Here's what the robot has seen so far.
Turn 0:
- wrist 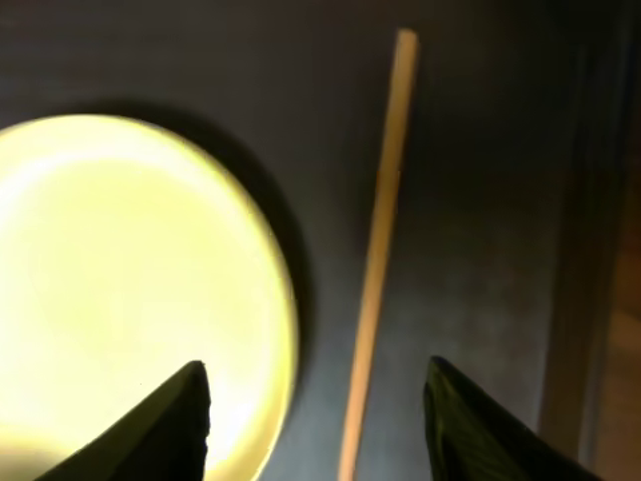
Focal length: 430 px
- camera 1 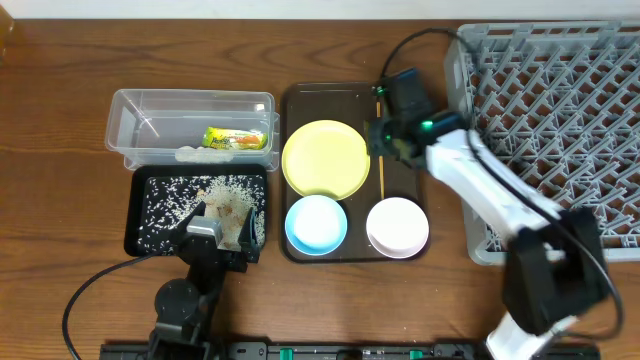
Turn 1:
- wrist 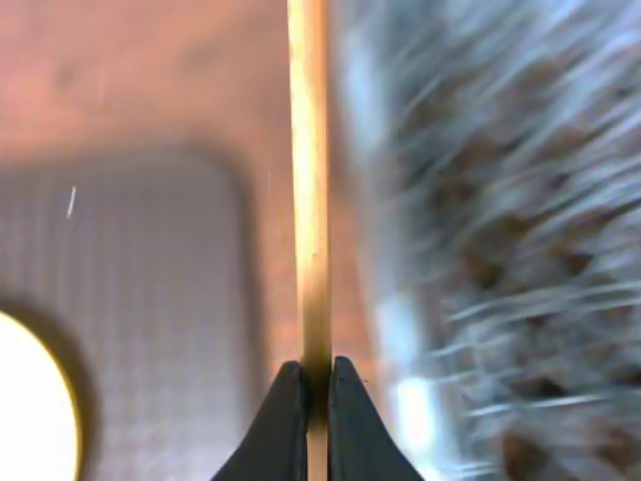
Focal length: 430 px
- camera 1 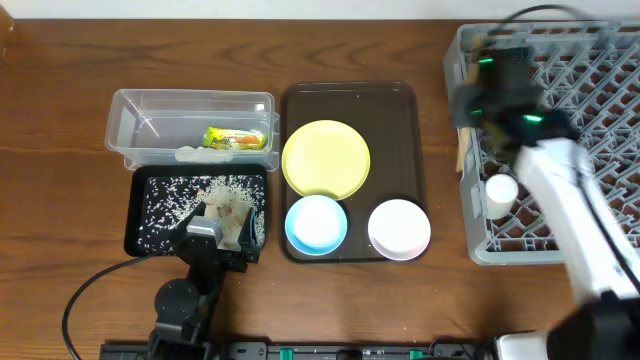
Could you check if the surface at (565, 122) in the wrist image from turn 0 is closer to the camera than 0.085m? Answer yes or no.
No.
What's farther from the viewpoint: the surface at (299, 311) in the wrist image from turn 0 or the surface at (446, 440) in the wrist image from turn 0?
The surface at (299, 311) in the wrist image from turn 0 lies farther out.
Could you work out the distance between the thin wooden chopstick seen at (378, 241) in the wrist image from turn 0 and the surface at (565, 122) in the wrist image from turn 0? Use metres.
Around 0.084m, point to point.
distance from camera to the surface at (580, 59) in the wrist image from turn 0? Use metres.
It's roughly 0.165m from the lens.
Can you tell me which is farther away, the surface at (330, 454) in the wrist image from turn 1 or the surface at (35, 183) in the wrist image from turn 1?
That's the surface at (35, 183) in the wrist image from turn 1.
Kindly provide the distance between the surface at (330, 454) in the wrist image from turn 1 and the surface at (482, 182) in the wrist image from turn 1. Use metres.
About 0.257m.
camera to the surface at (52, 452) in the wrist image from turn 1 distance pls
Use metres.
The depth is 0.262m.
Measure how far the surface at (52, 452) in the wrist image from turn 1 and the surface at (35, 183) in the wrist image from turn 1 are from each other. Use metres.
The distance is about 0.186m.
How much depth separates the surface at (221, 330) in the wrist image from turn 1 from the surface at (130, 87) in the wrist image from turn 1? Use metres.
0.048m, approximately.
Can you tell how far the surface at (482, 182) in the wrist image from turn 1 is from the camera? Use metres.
Looks like 0.285m.
